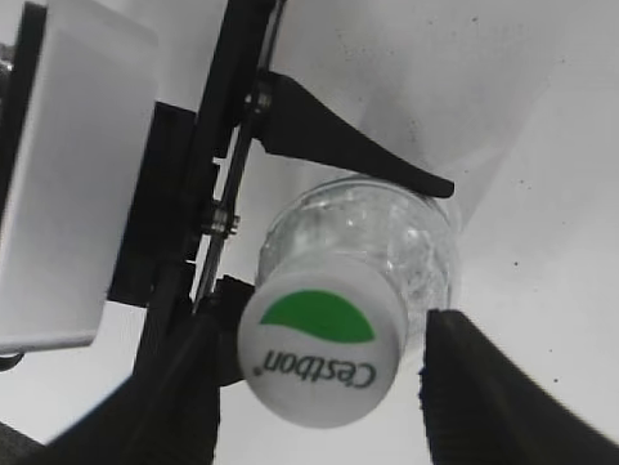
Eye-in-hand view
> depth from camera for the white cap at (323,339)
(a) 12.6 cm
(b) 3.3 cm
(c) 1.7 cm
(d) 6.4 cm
(a)
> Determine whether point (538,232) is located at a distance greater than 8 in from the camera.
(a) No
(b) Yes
(b)
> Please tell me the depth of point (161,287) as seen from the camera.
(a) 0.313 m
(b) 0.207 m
(b)
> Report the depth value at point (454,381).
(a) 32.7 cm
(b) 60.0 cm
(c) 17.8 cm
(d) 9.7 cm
(d)
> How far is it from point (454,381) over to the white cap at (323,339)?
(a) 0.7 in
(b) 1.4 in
(b)
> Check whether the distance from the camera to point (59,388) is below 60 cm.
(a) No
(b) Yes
(b)
